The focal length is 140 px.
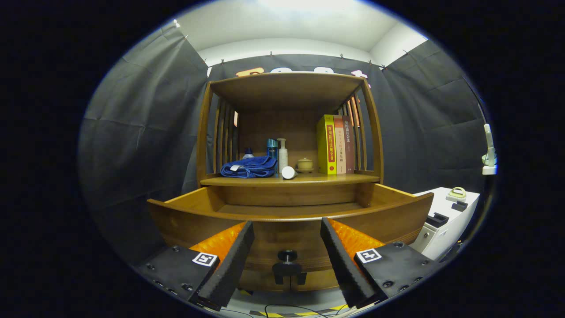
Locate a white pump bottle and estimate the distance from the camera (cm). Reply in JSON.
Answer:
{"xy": [283, 154], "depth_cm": 70.9}

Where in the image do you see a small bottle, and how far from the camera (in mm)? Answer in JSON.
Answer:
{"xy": [248, 153], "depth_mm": 724}

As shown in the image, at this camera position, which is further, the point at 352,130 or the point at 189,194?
the point at 352,130

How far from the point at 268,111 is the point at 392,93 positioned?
1.38 meters

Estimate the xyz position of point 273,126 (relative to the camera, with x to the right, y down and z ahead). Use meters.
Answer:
(-0.068, -0.243, 0.761)

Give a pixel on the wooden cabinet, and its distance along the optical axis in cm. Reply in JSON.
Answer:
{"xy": [289, 92], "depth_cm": 53.7}

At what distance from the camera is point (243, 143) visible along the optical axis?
76.5 centimetres

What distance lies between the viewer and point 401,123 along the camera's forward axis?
1.03 metres

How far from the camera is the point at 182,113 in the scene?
0.81 m

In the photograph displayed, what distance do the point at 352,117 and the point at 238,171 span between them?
560mm

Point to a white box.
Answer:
(453,229)

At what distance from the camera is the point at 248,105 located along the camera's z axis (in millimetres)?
646

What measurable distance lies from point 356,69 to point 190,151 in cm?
186.8

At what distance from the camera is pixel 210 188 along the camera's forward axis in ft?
1.38

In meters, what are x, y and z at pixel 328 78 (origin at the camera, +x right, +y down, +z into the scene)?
(0.154, -0.355, 0.416)

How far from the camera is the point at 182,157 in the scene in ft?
2.74

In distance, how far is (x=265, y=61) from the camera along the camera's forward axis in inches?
44.41

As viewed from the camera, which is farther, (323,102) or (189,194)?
(323,102)

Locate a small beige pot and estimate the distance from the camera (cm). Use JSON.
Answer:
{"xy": [305, 164], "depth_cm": 67.3}

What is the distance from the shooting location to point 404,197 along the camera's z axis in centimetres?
22.6

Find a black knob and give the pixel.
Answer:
(287, 256)

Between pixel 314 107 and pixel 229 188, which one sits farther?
pixel 314 107

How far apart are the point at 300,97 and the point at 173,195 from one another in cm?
100.2
